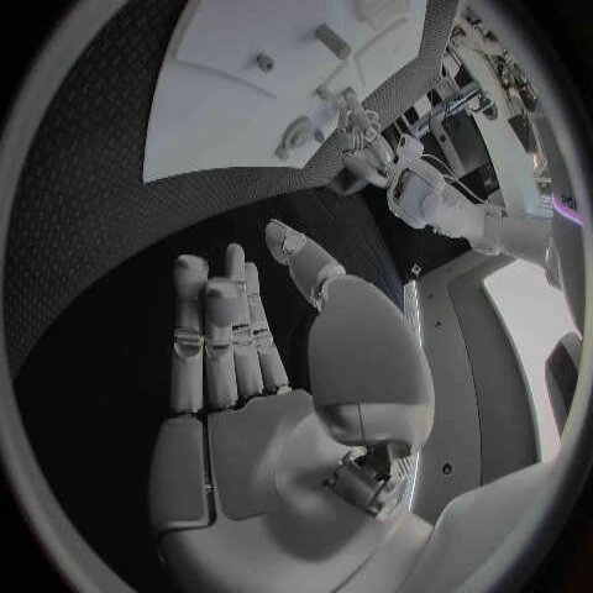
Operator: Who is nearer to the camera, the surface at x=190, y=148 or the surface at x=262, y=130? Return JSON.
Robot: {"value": "surface at x=190, y=148"}
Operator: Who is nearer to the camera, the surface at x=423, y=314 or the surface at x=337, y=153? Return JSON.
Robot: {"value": "surface at x=337, y=153"}
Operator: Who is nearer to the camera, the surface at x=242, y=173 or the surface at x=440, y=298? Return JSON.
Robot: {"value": "surface at x=242, y=173"}
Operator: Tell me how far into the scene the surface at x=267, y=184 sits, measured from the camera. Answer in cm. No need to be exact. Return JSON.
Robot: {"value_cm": 36}
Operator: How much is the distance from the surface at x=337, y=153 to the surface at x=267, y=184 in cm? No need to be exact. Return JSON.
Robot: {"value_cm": 30}
